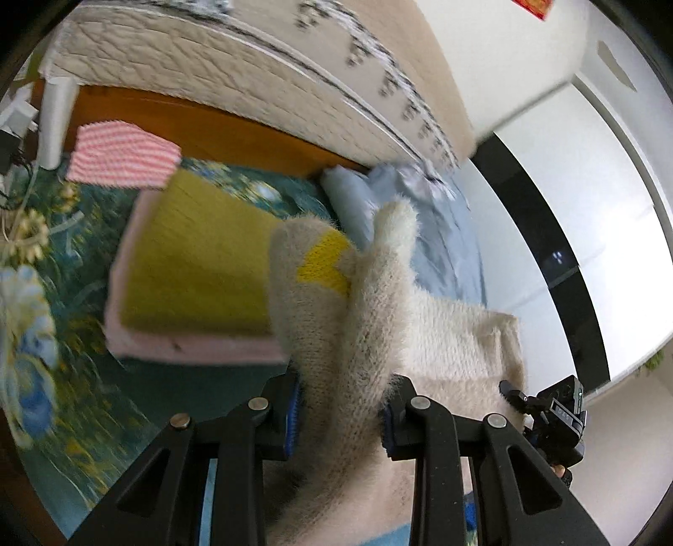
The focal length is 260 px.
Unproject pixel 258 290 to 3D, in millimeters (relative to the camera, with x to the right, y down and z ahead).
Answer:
(-100, 7, 328)

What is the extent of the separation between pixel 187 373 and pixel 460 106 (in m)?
1.143

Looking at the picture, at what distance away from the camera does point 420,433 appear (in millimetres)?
71

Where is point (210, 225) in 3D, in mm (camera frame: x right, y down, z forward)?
(-164, -79, 306)

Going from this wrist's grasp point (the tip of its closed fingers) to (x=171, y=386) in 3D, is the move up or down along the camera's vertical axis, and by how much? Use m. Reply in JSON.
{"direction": "down", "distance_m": 0.086}

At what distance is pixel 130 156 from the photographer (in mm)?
286

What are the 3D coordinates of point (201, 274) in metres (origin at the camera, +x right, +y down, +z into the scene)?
(-0.157, -0.014, 0.276)

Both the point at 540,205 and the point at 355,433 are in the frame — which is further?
the point at 540,205

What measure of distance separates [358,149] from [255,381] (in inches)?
25.97

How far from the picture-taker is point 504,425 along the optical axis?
6.1cm

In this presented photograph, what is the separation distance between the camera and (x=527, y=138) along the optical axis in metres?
1.172

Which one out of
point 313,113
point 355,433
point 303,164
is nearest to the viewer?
point 355,433

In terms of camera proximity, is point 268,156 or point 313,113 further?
point 268,156

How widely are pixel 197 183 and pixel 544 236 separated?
1.774 meters

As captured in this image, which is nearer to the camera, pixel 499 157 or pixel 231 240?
pixel 231 240

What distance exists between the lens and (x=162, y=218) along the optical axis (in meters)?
0.260

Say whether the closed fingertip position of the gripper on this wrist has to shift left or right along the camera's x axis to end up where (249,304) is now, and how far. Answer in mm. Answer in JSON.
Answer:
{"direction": "left", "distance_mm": 107}

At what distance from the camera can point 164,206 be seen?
26.5cm

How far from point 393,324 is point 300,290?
4.0 cm

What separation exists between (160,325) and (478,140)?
1.882 m

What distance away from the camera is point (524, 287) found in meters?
1.333

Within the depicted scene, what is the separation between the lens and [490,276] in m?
1.449

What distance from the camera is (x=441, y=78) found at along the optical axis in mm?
547

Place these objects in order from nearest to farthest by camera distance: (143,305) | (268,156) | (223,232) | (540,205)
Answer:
(143,305) < (223,232) < (268,156) < (540,205)

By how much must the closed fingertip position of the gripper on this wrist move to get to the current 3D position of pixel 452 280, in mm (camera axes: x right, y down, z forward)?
(367, -50, 630)

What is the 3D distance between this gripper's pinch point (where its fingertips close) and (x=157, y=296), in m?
0.218
